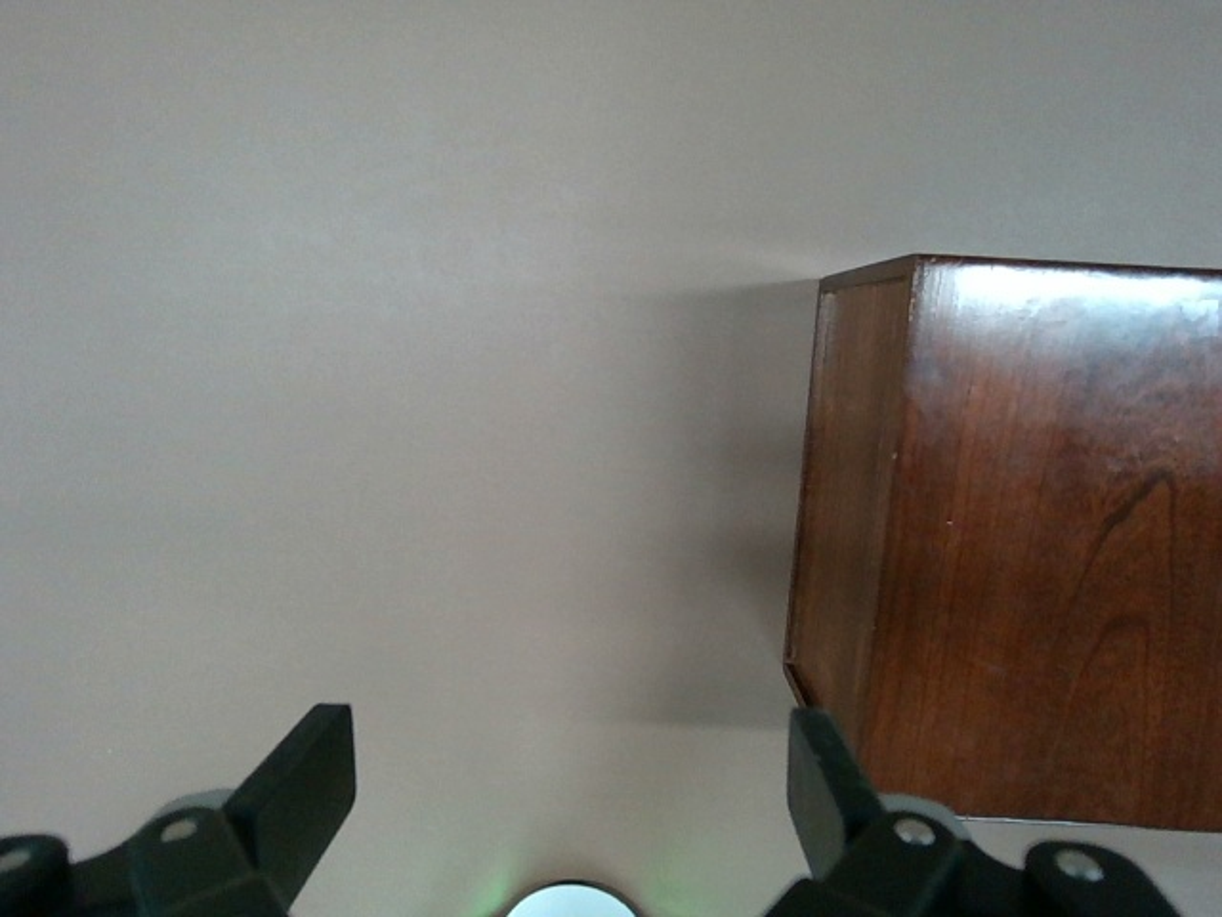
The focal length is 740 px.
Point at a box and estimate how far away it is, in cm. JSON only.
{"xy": [1032, 535], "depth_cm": 43.2}
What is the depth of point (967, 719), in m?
0.454
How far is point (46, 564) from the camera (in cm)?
66.8
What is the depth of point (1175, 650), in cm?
44.4
